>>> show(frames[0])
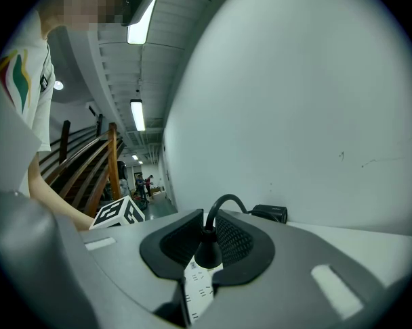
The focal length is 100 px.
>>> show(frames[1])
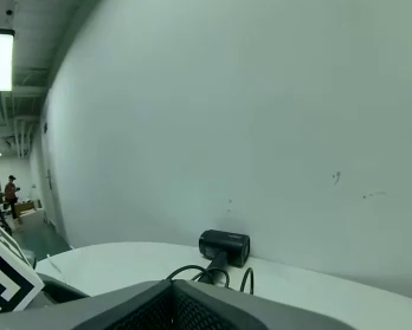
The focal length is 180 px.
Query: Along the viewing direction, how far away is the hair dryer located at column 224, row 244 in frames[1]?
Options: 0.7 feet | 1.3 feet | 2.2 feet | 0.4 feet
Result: 1.3 feet
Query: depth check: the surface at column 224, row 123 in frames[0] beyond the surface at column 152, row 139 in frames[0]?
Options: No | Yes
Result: No
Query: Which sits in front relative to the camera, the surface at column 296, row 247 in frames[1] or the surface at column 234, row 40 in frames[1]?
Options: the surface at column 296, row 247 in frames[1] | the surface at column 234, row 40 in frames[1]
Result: the surface at column 296, row 247 in frames[1]
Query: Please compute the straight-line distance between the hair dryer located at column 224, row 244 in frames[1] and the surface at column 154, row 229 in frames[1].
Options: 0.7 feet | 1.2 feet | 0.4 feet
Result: 1.2 feet
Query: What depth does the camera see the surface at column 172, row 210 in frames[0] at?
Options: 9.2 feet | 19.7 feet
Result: 9.2 feet
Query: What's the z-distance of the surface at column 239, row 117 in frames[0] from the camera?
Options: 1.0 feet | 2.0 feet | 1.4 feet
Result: 1.4 feet
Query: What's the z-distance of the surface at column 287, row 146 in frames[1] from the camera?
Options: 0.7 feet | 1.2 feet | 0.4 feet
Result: 1.2 feet
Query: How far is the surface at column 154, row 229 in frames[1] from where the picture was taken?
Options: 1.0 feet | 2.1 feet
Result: 2.1 feet
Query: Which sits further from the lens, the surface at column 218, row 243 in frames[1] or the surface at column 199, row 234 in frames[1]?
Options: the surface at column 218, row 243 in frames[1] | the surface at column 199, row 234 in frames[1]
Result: the surface at column 199, row 234 in frames[1]
